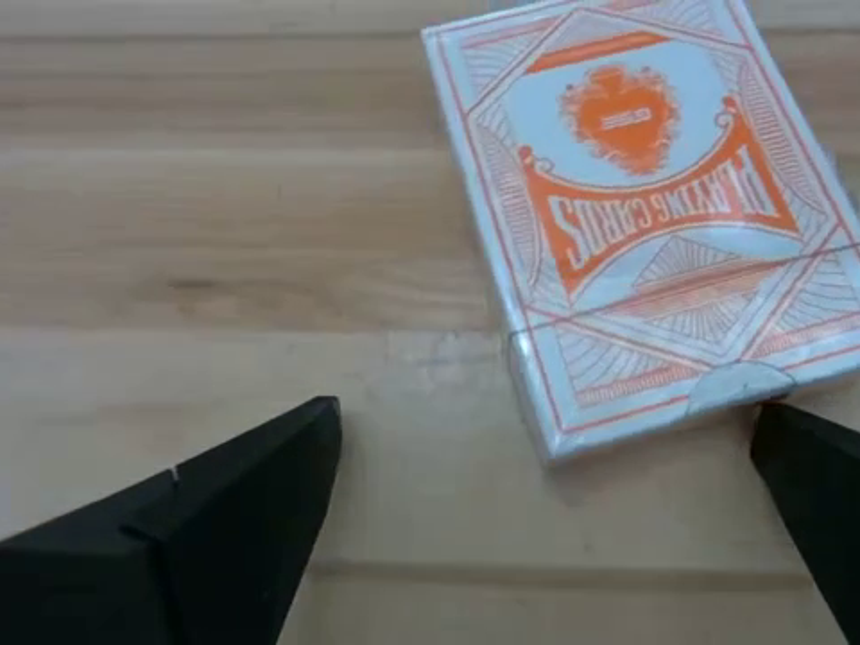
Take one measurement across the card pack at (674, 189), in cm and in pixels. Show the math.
Actual span ≈ 6.0 cm
Opposite edges: (483, 246), (820, 147)
Span in the image = √((820 - 483)² + (246 - 147)²) = 351 px
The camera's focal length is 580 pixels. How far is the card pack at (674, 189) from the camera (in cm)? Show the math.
Depth = focal length × actual span / span in the image = 580 × 6.0 / 351 = 9.9 cm
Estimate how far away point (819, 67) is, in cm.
12.1
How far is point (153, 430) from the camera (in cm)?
9.8
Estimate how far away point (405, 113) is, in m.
0.12
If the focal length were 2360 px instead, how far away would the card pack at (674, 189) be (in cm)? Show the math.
Depth = focal length × actual span / span in the image = 2360 × 6.0 / 351 = 40.3 cm
